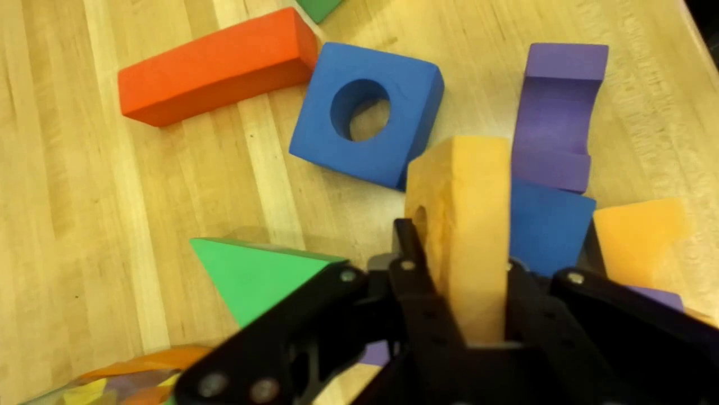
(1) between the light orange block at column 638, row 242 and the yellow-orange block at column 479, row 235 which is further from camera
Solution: the light orange block
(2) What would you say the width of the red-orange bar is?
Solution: 51 mm
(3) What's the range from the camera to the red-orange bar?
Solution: 284 mm
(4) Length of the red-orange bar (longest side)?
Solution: 157 mm
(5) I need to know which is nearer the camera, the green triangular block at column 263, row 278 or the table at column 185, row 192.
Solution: the green triangular block
